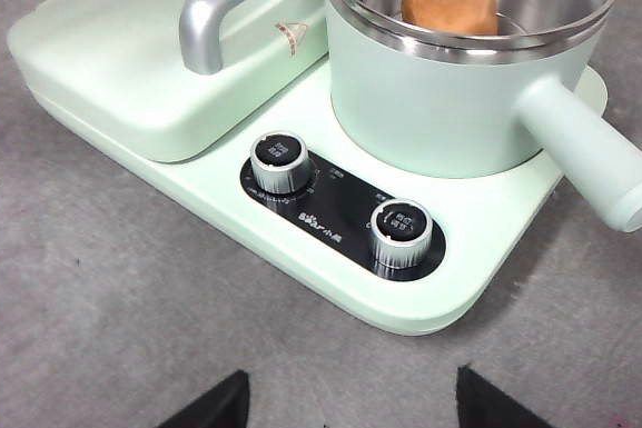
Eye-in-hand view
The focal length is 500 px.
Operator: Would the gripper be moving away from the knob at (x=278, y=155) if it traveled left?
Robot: No
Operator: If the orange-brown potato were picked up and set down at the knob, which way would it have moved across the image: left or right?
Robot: Left
